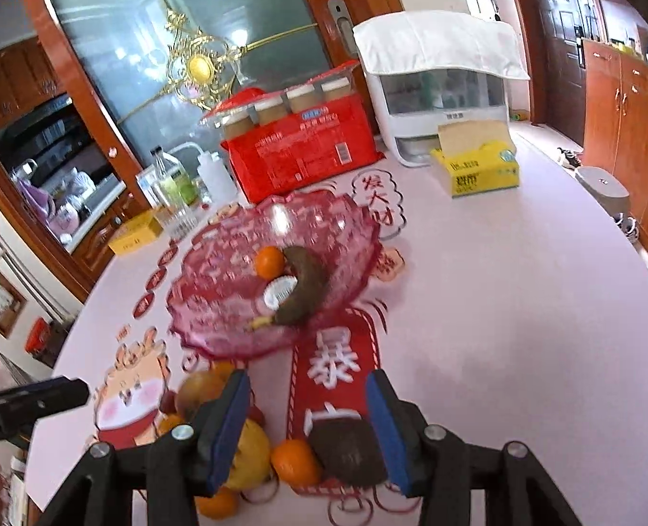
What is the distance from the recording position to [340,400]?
259 mm

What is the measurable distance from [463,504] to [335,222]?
36.7 centimetres

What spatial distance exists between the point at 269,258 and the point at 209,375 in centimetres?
18.0

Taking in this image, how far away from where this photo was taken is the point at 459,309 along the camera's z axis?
29.4cm

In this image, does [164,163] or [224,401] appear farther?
[164,163]

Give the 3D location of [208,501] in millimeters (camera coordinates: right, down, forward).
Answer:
(-99, 205, 175)

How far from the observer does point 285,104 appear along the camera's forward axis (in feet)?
1.629

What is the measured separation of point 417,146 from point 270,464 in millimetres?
531

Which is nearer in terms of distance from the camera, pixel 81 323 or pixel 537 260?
pixel 537 260

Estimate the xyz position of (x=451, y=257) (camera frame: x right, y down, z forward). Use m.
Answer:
(0.163, -0.010, 0.348)

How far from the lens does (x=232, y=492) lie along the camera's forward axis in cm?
19.4

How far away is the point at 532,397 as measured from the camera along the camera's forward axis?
20.0 cm

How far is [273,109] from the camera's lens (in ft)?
1.618

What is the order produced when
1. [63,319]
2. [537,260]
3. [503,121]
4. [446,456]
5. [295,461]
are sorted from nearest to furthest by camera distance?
1. [446,456]
2. [295,461]
3. [537,260]
4. [503,121]
5. [63,319]

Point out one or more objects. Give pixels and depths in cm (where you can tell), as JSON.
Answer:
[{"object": "dark overripe banana", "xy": [306, 282], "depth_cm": 33.9}, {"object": "dark avocado", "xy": [347, 450], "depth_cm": 17.9}, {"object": "pink glass fruit bowl", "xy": [212, 324]}]

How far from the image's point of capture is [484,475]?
5.9 centimetres

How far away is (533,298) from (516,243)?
9.2 cm

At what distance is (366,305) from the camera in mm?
334
